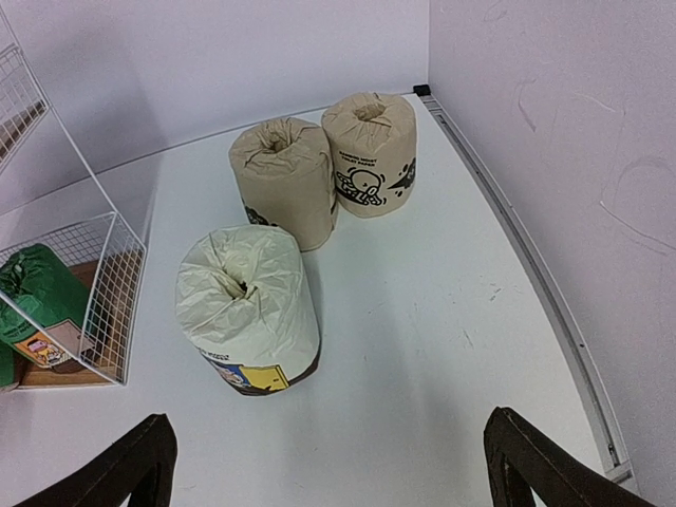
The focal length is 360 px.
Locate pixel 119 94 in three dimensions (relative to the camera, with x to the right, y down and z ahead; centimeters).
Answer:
(-38.0, -28.8, 53.6)

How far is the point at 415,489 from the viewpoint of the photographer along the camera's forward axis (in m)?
0.255

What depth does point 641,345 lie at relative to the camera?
23.0 centimetres

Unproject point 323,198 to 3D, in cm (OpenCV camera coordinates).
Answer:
(-0.7, -5.9, 37.7)

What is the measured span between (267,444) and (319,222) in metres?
0.233

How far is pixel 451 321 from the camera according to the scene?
0.344 m

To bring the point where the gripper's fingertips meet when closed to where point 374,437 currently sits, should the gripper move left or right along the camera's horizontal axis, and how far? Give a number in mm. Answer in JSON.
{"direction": "right", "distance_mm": 39}

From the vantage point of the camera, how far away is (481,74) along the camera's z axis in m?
0.427

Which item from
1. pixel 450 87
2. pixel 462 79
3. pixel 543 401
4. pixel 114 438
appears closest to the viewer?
pixel 543 401

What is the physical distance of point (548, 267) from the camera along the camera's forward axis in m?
0.377

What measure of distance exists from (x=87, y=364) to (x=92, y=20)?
20.72 inches

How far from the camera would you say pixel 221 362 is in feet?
0.851

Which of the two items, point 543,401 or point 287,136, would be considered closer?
point 543,401

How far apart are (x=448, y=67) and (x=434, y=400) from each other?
1.638 ft

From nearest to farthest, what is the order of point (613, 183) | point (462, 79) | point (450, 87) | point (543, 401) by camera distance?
point (613, 183) < point (543, 401) < point (462, 79) < point (450, 87)

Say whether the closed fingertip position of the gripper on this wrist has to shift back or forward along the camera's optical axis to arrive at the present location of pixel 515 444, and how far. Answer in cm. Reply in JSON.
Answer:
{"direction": "back", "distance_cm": 1.8}

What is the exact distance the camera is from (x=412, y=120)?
1.199 feet

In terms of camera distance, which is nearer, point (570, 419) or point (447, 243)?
point (570, 419)

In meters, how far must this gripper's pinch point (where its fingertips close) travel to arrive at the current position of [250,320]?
0.155

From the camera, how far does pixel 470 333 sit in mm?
333

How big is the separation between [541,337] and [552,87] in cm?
25.2

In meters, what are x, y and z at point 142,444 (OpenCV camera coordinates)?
(-0.048, 0.049, 0.076)

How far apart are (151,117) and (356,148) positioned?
455 millimetres

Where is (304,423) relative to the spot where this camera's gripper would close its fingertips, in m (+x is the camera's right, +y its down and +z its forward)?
(-0.023, 0.101, 0.211)

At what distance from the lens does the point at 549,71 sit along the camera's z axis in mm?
287

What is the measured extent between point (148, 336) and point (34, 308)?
141 millimetres

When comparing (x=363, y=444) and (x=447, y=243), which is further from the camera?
(x=447, y=243)
